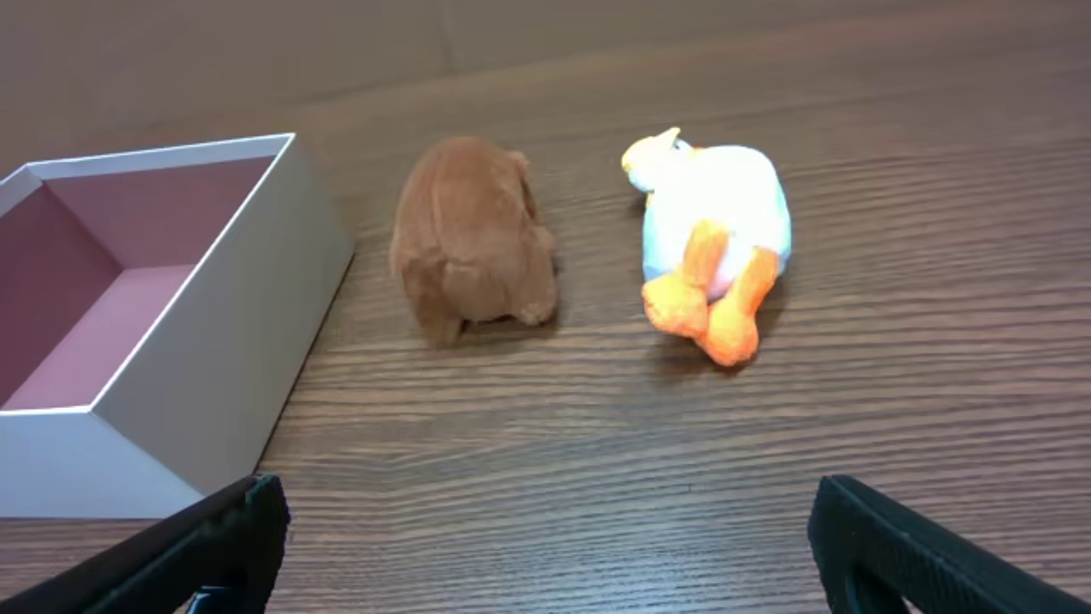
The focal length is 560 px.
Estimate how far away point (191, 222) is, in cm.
37.4
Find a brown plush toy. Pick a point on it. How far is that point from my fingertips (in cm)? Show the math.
Where the fingertips would meet: pixel (539, 508), depth ≈ 9.5 cm
Brown plush toy: pixel (471, 248), depth ≈ 26.9 cm
Forward = object depth - fingertip depth = 26.9 - 9.5 = 17.4 cm
Right of the fingertips ≈ -3.3 cm
Down from the fingertips ≈ -6.2 cm
Total distance = √(forward² + right² + down²) = √(17.4² + (-3.3)² + (-6.2)²) = 18.8 cm
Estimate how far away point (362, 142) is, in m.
0.51
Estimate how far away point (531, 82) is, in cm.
54.0
